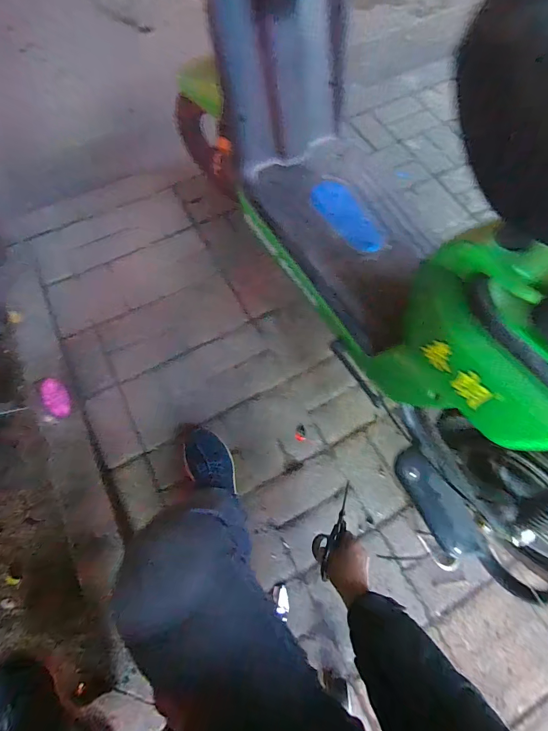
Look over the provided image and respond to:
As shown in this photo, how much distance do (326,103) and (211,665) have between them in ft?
2.891

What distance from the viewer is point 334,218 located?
0.634m

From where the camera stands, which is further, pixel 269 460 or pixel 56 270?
pixel 56 270

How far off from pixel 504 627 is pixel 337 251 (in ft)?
2.713

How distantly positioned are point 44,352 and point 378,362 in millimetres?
868

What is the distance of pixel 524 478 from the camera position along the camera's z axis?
48.9 centimetres

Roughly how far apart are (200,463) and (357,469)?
0.365m

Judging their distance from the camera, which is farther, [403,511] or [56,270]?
[56,270]

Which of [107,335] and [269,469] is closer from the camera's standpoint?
[269,469]

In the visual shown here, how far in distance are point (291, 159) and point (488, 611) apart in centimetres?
102.4

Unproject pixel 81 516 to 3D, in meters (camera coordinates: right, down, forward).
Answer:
(-0.424, 0.331, 0.732)

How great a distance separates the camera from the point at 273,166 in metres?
0.685

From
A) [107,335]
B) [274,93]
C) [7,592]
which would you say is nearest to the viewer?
[274,93]

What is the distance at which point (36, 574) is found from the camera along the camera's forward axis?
0.708 m

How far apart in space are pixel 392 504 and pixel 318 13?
94.6cm

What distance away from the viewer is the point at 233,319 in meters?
0.944

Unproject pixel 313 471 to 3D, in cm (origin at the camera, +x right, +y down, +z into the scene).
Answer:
(9.4, 25.6, 80.2)

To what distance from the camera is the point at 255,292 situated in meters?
0.994

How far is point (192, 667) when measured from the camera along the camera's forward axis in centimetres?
29.5

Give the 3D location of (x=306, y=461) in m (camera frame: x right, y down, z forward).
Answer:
(0.079, 0.233, 0.809)

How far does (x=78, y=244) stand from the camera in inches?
41.03

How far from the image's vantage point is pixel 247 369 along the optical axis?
87.6cm

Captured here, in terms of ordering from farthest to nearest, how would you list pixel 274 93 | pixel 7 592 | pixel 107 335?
pixel 107 335 > pixel 7 592 > pixel 274 93
